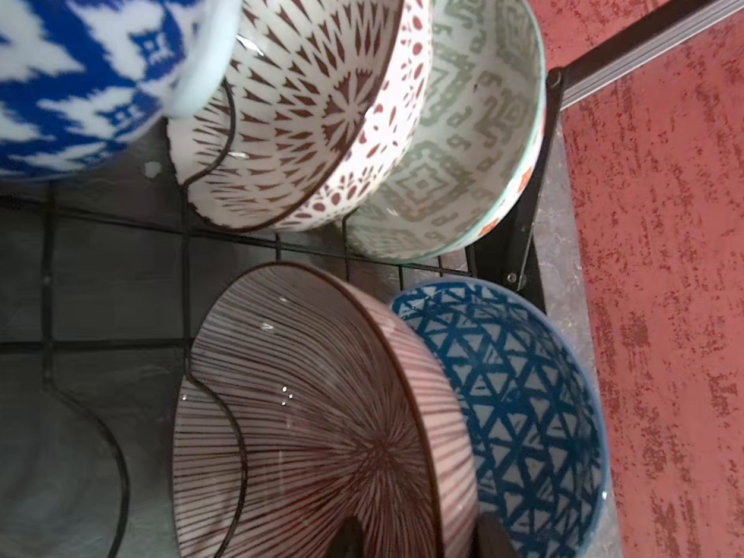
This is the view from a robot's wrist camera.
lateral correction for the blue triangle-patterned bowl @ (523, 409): Right: 4.4 centimeters
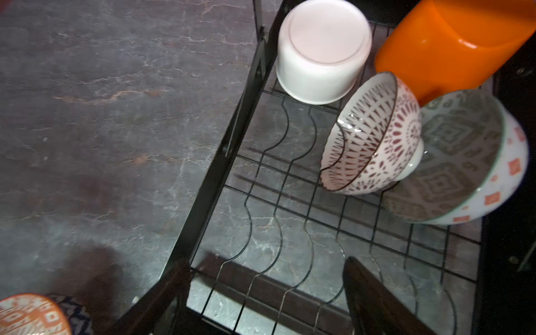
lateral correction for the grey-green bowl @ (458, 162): Right: 19.6 centimeters
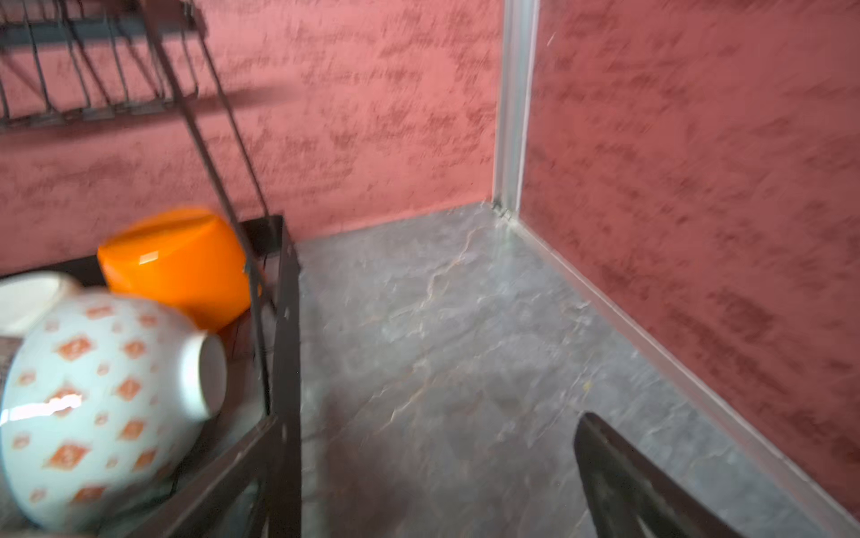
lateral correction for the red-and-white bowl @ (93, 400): Left: 15.1 centimeters
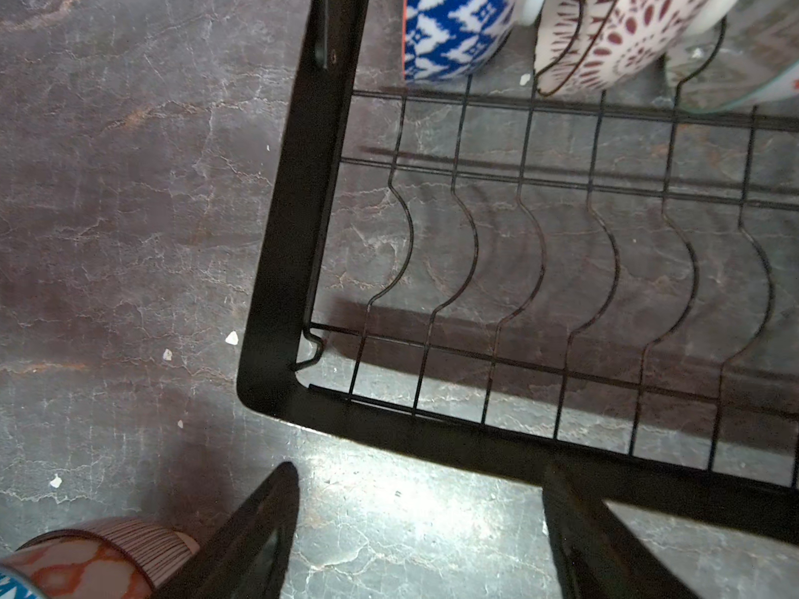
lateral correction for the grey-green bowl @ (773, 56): Right: 17.3 centimeters
